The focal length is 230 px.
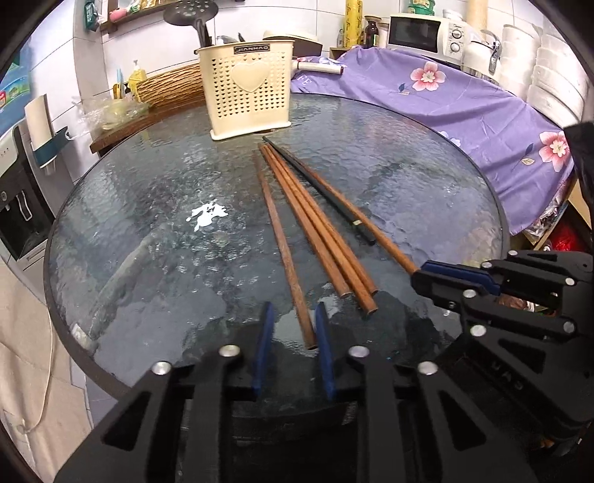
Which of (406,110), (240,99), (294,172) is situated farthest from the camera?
(406,110)

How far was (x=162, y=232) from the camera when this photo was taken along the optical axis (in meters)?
0.184

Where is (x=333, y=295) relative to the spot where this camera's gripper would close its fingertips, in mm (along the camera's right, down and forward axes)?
(24, -6, 13)

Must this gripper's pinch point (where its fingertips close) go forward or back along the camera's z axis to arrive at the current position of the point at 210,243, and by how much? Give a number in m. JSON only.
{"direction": "forward", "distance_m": 0.043}

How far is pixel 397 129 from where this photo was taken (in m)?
0.383

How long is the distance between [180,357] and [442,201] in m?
0.285

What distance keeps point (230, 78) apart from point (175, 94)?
0.582 m

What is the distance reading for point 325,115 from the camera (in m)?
0.414

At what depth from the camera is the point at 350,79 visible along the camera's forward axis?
70.1 centimetres

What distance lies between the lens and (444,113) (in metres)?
0.555

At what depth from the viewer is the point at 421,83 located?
24.96 inches

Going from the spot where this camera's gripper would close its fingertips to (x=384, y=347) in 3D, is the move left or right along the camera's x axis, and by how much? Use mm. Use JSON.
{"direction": "right", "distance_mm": 52}

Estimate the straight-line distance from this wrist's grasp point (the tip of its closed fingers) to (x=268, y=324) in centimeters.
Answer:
3.2

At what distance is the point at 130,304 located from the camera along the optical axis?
0.134 metres

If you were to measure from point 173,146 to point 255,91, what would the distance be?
16.9cm

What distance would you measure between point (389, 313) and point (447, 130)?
0.795 metres

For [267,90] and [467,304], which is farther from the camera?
[267,90]

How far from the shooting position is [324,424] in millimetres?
90

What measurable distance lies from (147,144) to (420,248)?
497mm

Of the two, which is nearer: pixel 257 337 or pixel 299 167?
pixel 257 337

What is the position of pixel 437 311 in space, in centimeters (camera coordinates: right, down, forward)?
(9.8, 4.2, 13.1)

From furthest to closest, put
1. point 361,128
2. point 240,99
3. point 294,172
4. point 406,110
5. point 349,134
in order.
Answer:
point 406,110 → point 361,128 → point 349,134 → point 240,99 → point 294,172

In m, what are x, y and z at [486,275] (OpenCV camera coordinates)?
(0.111, 0.014, 0.098)

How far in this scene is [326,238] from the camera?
16.6cm

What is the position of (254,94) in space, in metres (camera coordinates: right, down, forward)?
(-0.065, -0.238, 0.285)

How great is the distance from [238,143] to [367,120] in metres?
0.282

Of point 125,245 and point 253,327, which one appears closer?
point 253,327
